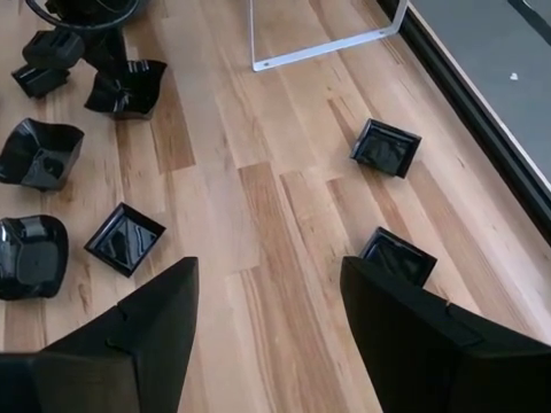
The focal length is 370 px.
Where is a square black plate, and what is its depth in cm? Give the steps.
Pixel: (126, 235)
Edges: (106, 263), (142, 214)
Span in the image = √((142 - 106)² + (263 - 214)²) = 61 px
True span ≈ 6.1 cm
Distance = focal length × true span / span in the image = 370 × 6.1 / 61 = 37.0 cm
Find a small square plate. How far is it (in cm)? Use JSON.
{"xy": [389, 251], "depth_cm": 36.1}
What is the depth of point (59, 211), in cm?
41.9
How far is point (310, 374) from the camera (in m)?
0.33
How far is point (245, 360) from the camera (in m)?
0.34
